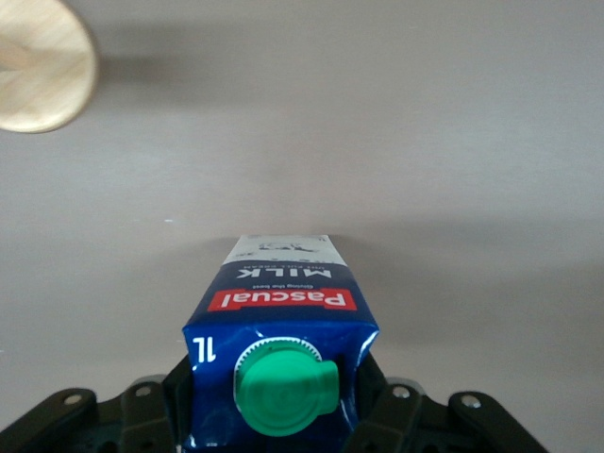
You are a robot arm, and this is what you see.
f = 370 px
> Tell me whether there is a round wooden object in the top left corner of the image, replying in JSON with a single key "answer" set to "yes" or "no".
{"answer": "yes"}
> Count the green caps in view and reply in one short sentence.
There is one green cap.
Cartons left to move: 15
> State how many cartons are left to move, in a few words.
15 cartons
> the depth at the milk at column 282, row 302? Report lengths in mm. Number only.
143
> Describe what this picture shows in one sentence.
A black gripper holds a blue Pascual milk carton with a green cap over a plain grey surface, with part of a round, light wooden object in the top left corner.
